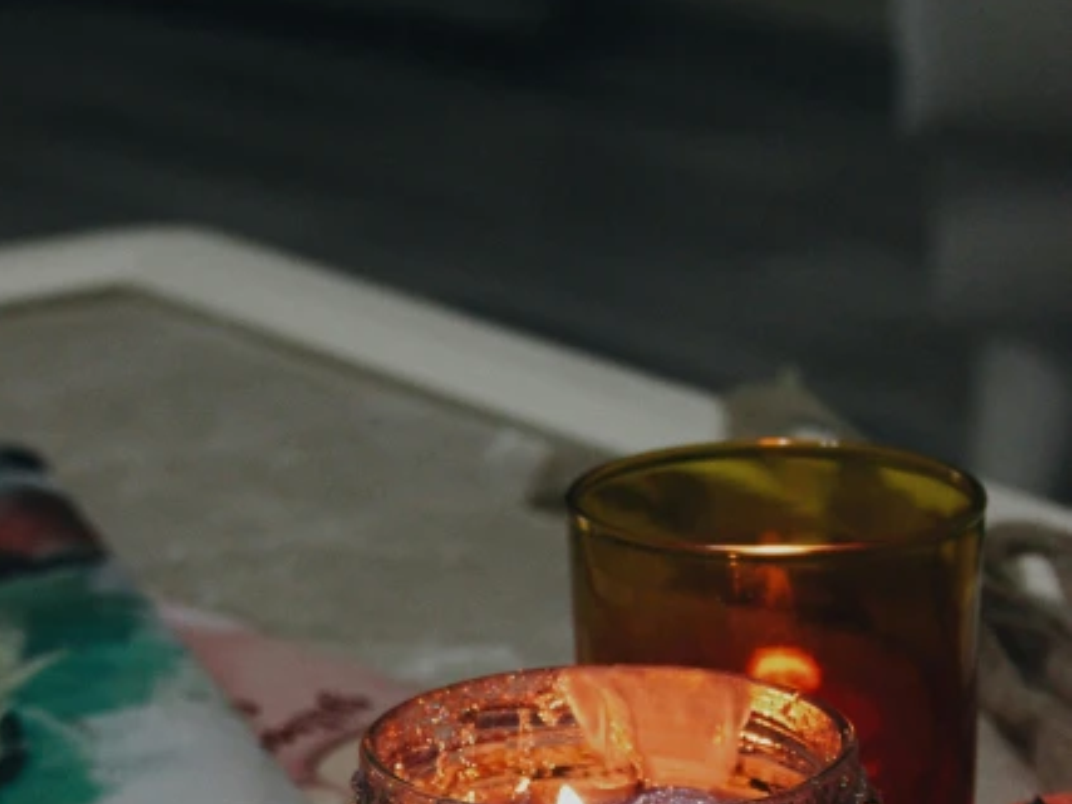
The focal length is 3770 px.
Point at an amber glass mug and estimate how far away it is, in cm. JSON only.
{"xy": [809, 611], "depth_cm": 66.6}
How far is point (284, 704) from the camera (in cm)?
86.7
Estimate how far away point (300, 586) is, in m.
0.973
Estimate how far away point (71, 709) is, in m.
0.827
